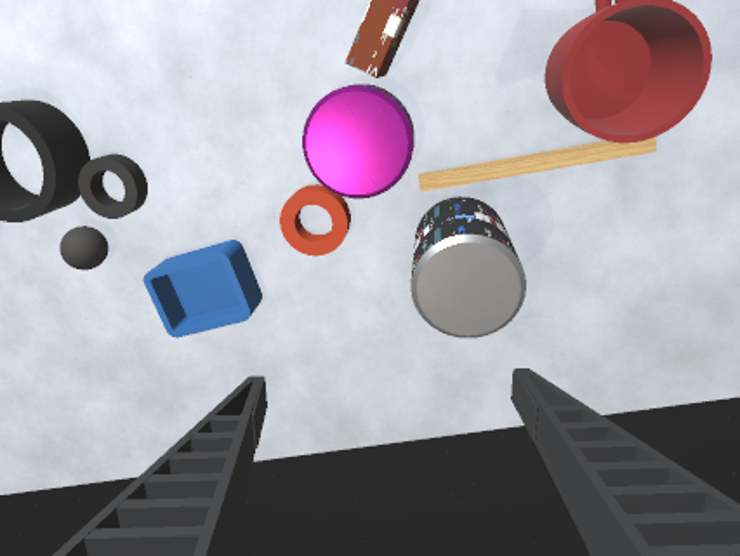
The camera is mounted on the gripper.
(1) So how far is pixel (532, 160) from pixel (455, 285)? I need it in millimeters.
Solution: roughly 125 millimeters
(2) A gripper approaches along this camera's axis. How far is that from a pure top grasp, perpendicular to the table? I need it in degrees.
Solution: roughly 23 deg
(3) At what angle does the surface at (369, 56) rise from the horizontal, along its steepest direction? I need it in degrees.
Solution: roughly 0 deg
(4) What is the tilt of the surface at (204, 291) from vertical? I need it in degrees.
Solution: roughly 90 deg
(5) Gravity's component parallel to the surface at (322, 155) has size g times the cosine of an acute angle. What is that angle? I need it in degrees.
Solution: roughly 90 deg
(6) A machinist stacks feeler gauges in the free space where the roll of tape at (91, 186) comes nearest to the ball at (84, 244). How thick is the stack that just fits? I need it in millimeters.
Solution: roughly 17 millimeters
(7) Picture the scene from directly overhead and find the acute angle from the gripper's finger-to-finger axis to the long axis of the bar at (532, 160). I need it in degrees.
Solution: roughly 10 deg
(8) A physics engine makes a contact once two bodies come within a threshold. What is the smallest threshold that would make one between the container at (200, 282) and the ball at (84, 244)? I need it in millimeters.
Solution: roughly 46 millimeters
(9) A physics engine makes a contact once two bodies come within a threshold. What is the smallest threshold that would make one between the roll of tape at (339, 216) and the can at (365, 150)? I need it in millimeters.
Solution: roughly 6 millimeters
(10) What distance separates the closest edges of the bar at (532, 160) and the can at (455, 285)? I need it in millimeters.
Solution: roughly 12 millimeters
